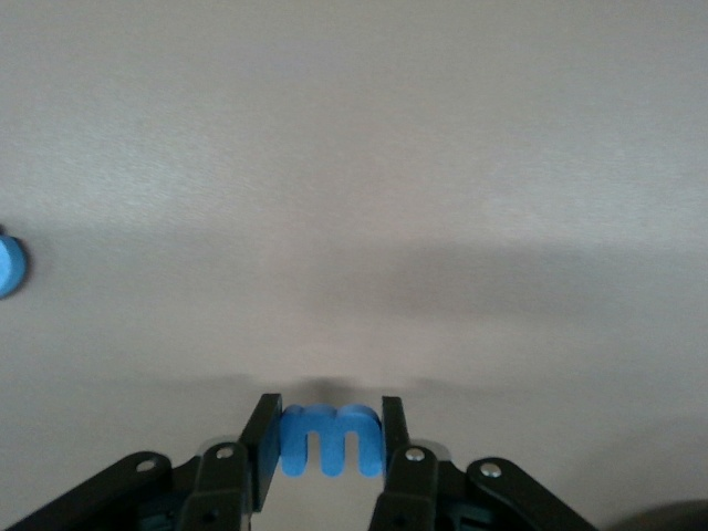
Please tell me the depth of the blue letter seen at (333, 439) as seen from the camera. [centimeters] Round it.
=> approx. 15 cm
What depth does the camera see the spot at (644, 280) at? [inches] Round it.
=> approx. 7 in
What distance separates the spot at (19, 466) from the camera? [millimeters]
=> approx. 183 mm
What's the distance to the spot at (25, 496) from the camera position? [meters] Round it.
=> approx. 0.18 m
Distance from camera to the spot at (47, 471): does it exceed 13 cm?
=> yes
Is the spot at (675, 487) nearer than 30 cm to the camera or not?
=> yes
